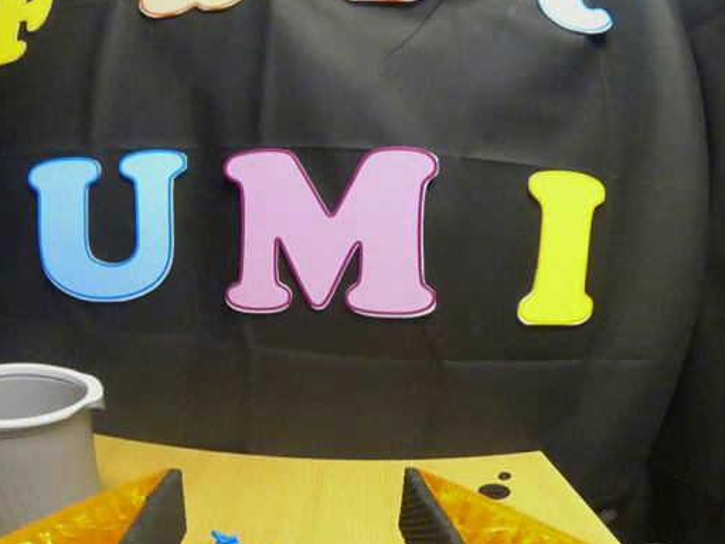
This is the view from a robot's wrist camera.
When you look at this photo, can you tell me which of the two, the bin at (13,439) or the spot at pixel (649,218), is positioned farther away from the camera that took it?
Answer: The spot at pixel (649,218)
